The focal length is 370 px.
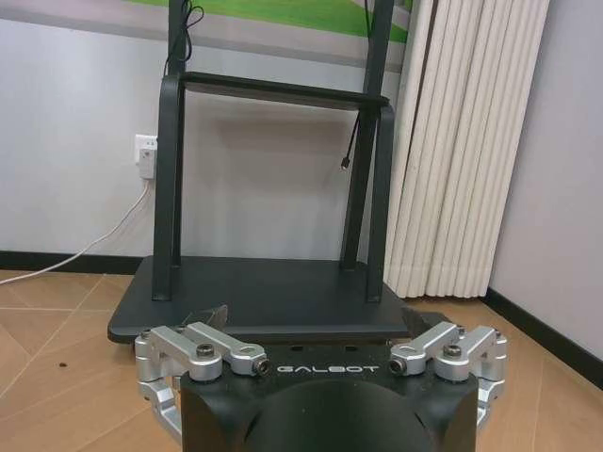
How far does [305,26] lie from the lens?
1037 mm

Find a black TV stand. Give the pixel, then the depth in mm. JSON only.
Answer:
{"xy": [265, 236], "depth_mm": 1188}

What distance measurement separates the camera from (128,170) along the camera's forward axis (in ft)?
3.51

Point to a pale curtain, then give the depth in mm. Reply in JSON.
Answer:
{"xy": [465, 140], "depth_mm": 1053}

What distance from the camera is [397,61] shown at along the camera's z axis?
110.0 centimetres

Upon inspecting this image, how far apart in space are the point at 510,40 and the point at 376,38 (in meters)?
0.37

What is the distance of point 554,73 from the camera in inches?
39.31

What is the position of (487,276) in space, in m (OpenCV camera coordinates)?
(0.613, 0.153, 1.183)

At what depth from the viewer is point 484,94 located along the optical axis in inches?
40.30

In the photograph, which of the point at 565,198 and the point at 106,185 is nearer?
the point at 565,198

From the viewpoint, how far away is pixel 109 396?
2.162ft

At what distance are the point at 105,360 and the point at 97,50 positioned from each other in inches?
31.18

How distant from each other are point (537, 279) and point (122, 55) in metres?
1.30

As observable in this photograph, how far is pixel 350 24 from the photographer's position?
1053mm

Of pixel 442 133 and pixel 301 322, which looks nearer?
pixel 301 322

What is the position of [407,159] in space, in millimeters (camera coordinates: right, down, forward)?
(315, -199, 1056)

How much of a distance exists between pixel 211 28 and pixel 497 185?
37.16 inches

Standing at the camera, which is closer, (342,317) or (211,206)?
(342,317)

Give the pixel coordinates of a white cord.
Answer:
[87, 249]

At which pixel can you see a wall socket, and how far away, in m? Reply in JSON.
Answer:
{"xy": [144, 155], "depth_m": 1.035}

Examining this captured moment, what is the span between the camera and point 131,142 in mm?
1051
